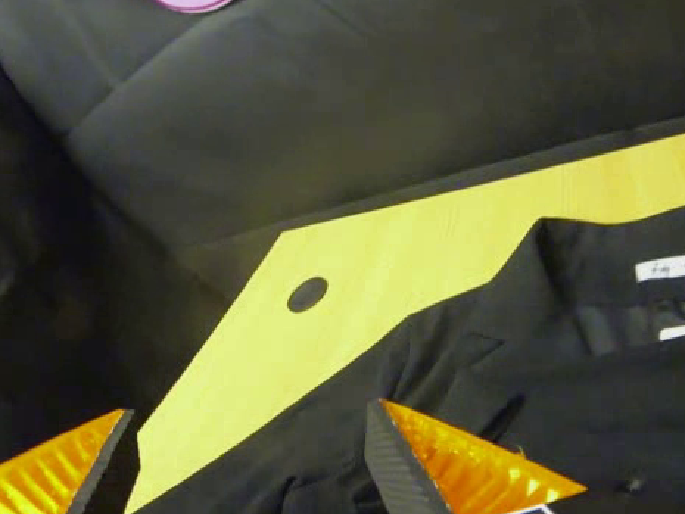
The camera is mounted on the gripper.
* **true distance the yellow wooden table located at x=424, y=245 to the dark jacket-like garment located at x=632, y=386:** 29.9 centimeters
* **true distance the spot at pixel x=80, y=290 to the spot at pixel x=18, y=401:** 28.3 centimeters
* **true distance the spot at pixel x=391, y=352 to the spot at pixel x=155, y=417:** 29.9 centimeters
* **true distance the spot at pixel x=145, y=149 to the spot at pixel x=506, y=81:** 60.5 centimeters
